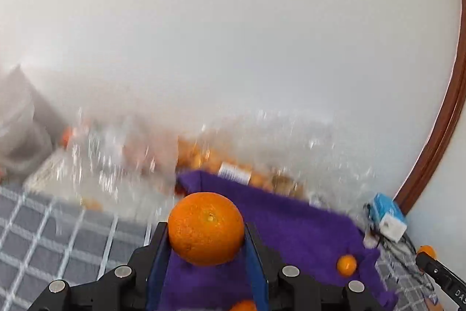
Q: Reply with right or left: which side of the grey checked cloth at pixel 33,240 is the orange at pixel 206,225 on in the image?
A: right
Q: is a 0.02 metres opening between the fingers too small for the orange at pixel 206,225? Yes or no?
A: yes
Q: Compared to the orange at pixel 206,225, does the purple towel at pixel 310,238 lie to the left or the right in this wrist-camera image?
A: right
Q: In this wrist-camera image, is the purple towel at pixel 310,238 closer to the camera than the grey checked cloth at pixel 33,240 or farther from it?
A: farther
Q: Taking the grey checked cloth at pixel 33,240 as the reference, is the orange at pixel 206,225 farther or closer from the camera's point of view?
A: closer
